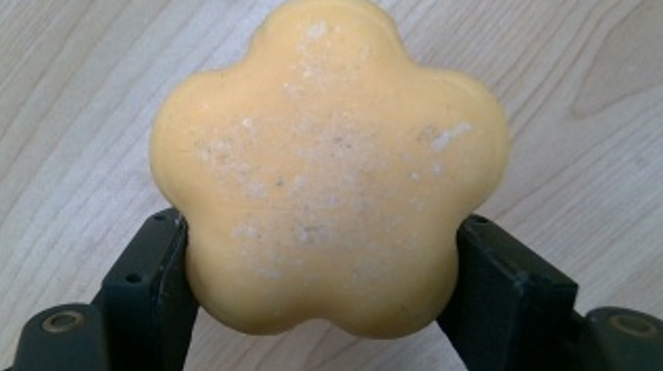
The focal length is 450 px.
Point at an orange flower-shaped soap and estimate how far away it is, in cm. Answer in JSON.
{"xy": [332, 144], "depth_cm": 6.5}
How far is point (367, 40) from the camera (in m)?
0.065
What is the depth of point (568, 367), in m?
0.063
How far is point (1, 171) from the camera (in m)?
0.148
